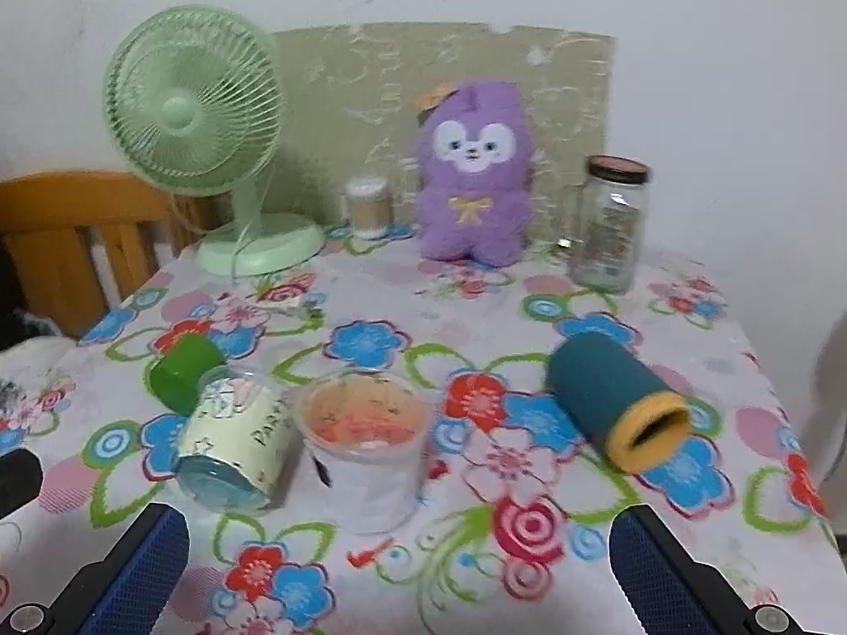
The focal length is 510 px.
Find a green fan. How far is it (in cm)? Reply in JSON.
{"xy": [208, 132], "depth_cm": 45.9}
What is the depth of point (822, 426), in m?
0.70
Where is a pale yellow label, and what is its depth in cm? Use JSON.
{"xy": [237, 442], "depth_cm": 28.2}
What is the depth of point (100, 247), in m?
0.83
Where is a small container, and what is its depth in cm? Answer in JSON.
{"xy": [366, 206], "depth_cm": 64.6}
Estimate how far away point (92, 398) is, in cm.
40.9
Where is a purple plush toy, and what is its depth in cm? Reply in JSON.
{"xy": [472, 173], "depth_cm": 54.0}
